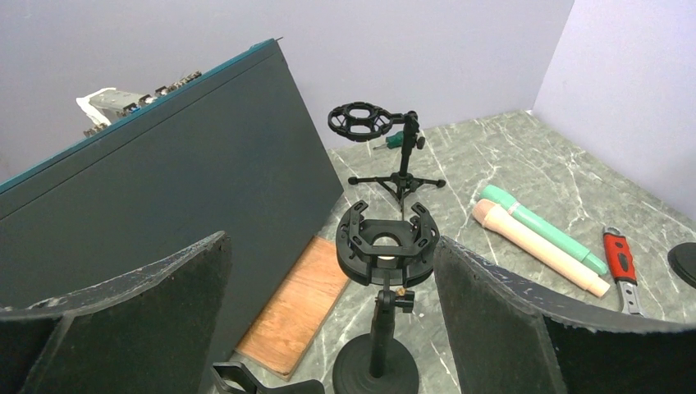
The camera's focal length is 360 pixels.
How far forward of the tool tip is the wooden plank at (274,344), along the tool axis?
0.066m.
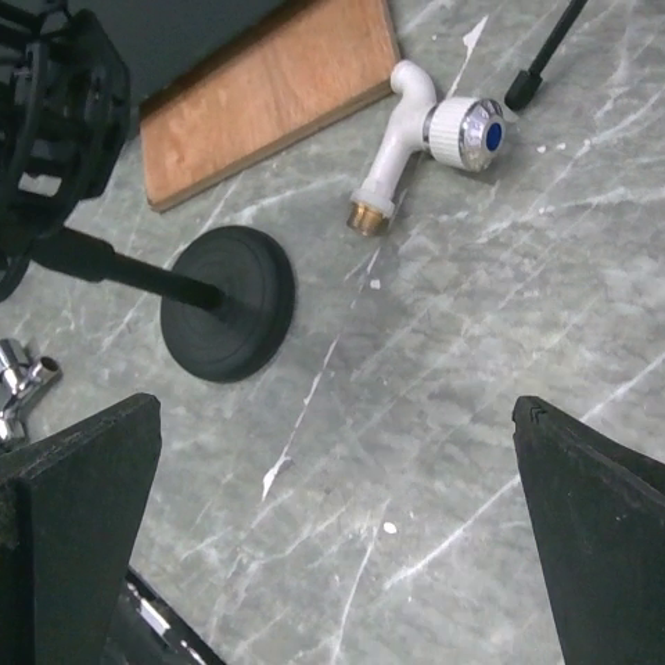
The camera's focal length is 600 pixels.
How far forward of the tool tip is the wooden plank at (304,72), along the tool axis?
0.315m.
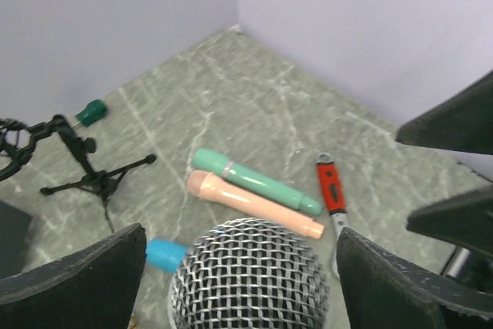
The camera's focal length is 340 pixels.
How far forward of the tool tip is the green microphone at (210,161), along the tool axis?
0.327m.
